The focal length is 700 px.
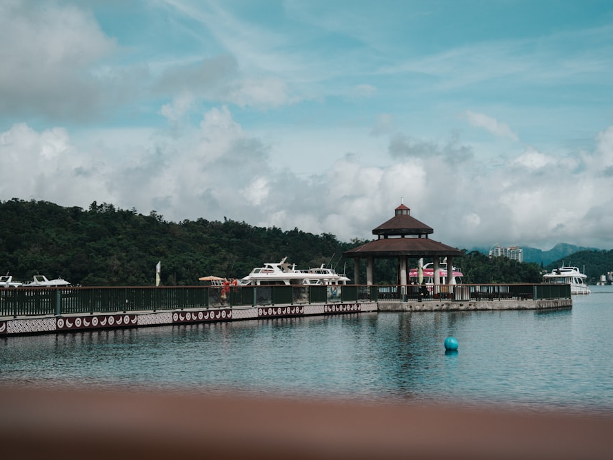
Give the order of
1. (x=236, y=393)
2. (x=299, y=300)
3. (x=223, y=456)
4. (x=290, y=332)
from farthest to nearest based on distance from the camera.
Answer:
(x=299, y=300), (x=290, y=332), (x=236, y=393), (x=223, y=456)

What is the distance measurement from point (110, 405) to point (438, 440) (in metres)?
7.58

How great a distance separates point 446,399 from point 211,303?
101ft

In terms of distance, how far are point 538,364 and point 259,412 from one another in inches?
537

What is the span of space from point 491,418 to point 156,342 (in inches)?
798

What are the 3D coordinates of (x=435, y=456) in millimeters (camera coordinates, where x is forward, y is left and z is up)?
(11959, -2212, -3881)

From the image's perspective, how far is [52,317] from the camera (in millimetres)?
36322

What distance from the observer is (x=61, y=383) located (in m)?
19.7

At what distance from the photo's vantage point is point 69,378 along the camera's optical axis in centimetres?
2081

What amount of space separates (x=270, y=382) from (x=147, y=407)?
5332mm

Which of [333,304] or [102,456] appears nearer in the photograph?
[102,456]

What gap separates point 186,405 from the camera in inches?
640

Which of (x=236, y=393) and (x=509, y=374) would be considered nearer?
(x=236, y=393)

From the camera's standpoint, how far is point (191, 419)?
48.0 feet

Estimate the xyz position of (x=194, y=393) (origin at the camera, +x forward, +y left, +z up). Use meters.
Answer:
(18.29, 2.93, -4.26)

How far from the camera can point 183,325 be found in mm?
42777

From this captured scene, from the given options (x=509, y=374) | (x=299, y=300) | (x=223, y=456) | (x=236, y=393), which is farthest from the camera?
(x=299, y=300)

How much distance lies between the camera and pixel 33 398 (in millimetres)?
17115

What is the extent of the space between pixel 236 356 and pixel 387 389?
9186 millimetres

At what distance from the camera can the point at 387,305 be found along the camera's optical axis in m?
61.6

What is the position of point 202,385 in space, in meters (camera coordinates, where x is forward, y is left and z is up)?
(19.76, 2.93, -4.37)

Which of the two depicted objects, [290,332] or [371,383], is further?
[290,332]

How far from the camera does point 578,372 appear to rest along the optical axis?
23452 millimetres
